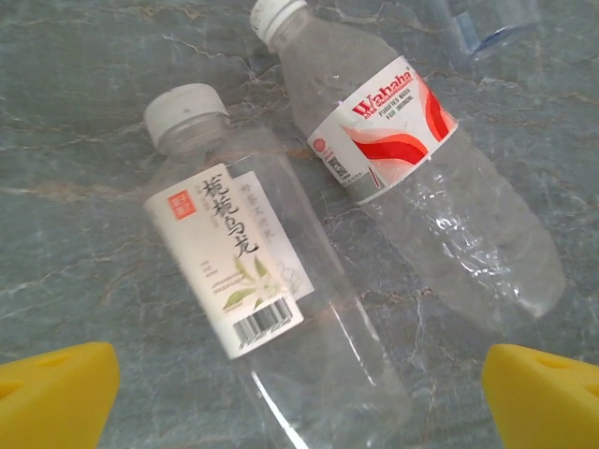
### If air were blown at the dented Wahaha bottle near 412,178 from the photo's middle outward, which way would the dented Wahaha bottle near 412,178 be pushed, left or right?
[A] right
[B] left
[A]

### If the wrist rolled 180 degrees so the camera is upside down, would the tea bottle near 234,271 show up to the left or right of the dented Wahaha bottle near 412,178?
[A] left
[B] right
[B]

